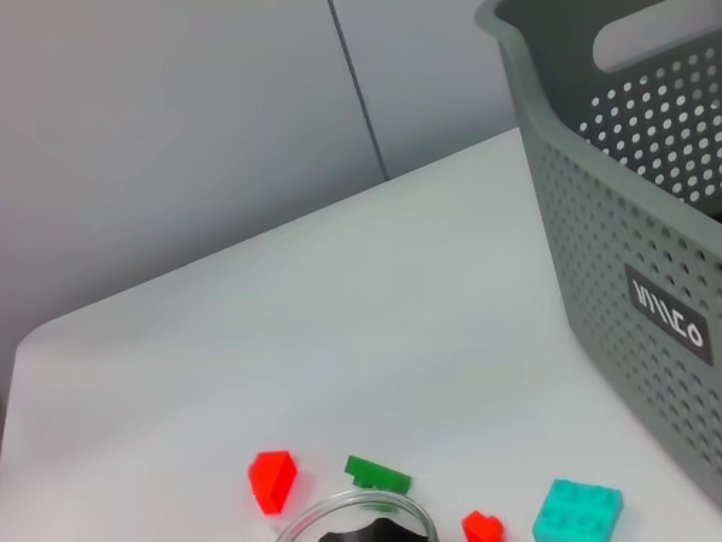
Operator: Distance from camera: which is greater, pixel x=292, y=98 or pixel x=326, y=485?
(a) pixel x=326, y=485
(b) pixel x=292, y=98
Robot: (b)
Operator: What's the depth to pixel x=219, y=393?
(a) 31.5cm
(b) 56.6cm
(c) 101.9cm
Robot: (b)
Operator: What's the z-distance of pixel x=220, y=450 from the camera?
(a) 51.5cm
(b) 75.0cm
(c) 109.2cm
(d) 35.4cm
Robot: (a)
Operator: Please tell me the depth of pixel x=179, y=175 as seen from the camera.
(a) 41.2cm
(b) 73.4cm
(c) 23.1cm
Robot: (b)
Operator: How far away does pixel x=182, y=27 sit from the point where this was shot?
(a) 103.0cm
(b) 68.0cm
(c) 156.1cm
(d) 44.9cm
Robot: (b)
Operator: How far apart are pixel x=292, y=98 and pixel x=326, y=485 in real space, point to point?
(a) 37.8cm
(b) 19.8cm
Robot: (a)
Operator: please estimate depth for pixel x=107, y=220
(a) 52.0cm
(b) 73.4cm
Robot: (b)
